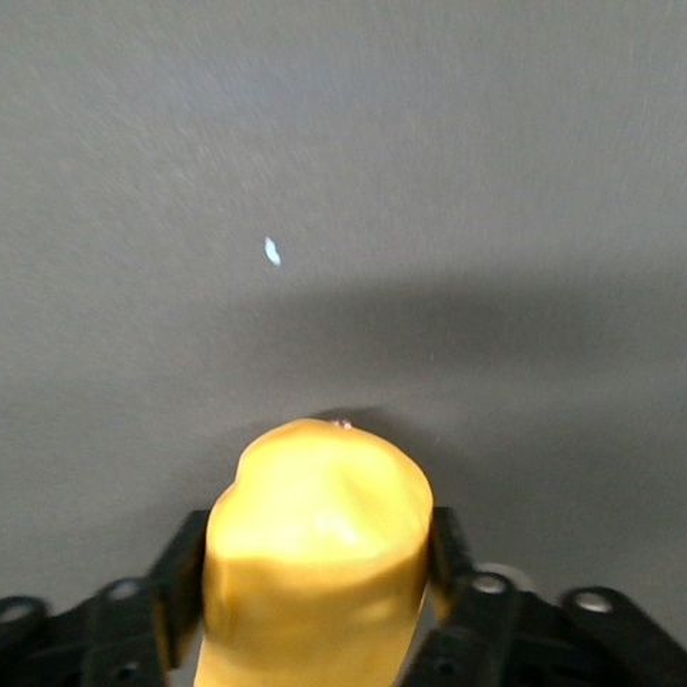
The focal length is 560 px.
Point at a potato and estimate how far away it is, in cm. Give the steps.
Pixel: (319, 537)
Edge pixels: (204, 548), (427, 565)
Size in pixels = sqrt((427 - 204)**2 + (565 - 548)**2) = 224 px
Real size ~ 5.5 cm
Depth = focal length * real size / size in pixels = 560 * 5.5 / 224 = 13.8 cm
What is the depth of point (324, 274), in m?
0.165
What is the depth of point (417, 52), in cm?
15.3
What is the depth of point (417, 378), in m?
0.172
